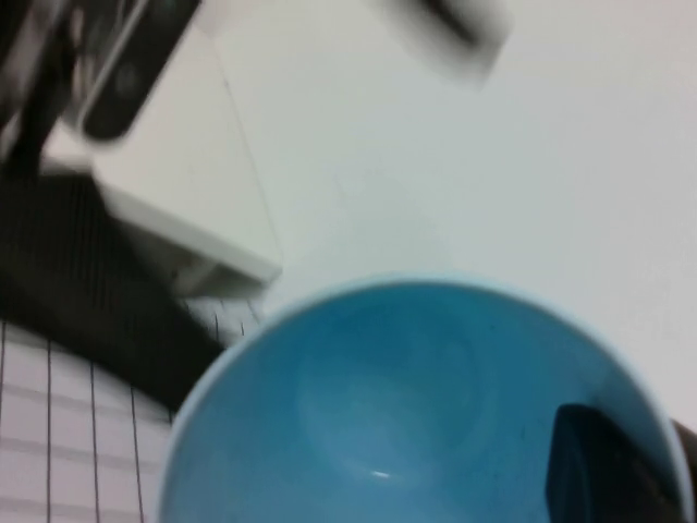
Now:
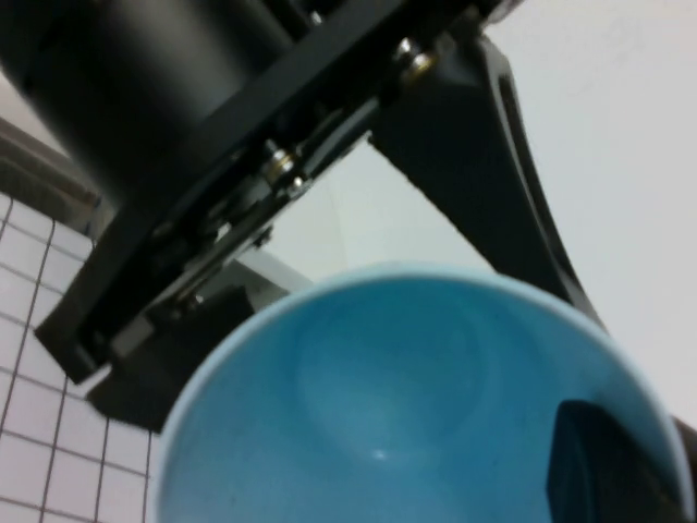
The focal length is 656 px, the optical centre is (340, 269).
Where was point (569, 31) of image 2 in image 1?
out of view
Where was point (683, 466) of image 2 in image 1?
on the gripper
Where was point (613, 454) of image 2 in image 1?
on the gripper
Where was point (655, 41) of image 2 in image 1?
out of view
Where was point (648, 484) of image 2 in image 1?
on the gripper
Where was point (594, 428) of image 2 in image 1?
on the gripper
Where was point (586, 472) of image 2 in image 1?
on the gripper
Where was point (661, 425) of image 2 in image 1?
on the gripper
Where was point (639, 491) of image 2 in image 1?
on the gripper
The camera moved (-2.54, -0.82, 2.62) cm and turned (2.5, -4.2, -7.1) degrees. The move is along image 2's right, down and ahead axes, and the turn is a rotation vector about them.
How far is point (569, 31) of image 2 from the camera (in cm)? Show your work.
Same point in image 1: out of view, so can't triangulate
Depth ≈ 66.0 cm
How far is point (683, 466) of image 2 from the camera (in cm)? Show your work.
Same point in image 1: it moves with the camera, so can't triangulate
Depth ≈ 9.1 cm
